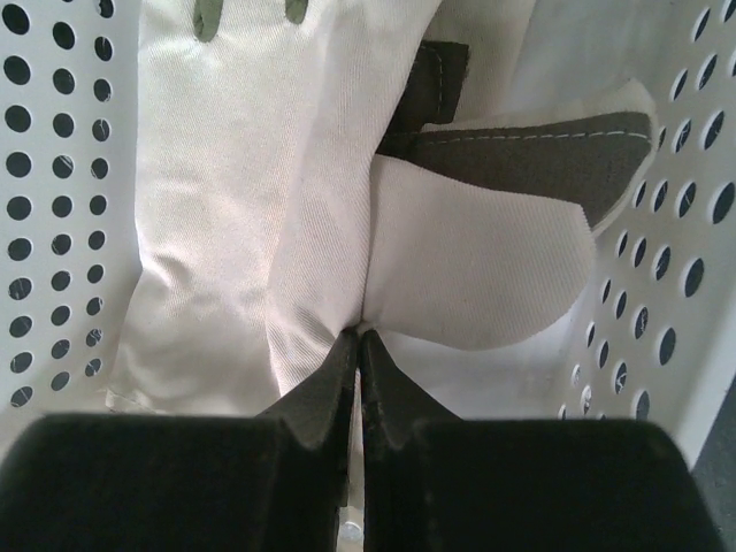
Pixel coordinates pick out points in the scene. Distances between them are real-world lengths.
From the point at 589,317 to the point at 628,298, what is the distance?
0.085 feet

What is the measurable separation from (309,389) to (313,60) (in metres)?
0.105

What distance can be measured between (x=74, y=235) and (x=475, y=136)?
152mm

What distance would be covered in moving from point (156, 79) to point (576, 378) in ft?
0.612

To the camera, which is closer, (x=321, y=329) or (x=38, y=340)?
(x=321, y=329)

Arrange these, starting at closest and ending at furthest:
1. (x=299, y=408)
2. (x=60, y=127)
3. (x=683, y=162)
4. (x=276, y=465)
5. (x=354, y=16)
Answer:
(x=276, y=465) → (x=299, y=408) → (x=683, y=162) → (x=354, y=16) → (x=60, y=127)

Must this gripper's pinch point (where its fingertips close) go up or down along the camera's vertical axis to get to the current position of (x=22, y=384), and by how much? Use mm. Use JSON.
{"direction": "down", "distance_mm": 20}

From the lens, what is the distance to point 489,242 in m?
0.123

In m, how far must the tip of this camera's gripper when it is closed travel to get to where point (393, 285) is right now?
0.025

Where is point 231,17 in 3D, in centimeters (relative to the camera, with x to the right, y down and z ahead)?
(-4.8, -9.3, 15.7)

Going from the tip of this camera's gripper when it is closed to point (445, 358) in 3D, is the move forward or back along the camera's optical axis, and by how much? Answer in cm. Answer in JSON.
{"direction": "forward", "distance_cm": 2.5}

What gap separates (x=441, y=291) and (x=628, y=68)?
0.088 meters

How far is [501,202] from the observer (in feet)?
0.395

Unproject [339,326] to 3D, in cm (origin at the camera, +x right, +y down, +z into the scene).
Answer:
(-0.9, 1.4, 14.2)

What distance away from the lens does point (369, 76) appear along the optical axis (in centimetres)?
12.8

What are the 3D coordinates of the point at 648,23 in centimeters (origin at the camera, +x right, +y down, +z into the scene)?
(8.1, -7.5, 12.9)

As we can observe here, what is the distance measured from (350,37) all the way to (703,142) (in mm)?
93

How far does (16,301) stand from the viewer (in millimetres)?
160

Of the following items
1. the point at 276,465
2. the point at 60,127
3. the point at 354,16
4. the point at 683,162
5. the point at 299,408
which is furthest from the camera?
the point at 60,127

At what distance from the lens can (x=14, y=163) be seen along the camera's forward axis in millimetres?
148

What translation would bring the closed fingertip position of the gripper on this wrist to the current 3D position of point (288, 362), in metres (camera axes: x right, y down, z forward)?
(-0.026, 0.009, 0.009)

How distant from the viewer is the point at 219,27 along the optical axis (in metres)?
0.160

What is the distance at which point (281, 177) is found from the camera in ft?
0.550

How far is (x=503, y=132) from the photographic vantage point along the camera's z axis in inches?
4.92

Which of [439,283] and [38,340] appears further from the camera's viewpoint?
[38,340]

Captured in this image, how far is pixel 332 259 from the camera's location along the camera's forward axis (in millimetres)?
136

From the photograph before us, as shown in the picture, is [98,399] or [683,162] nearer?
[683,162]
